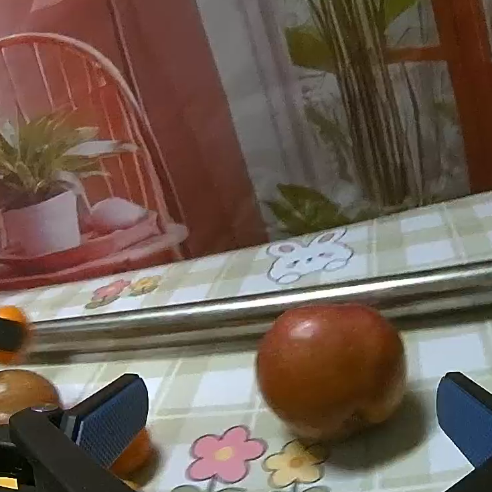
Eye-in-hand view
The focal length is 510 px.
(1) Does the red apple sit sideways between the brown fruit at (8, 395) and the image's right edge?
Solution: yes
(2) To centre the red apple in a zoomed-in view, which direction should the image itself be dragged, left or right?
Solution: left
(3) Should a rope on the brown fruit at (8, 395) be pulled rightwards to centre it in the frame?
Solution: yes
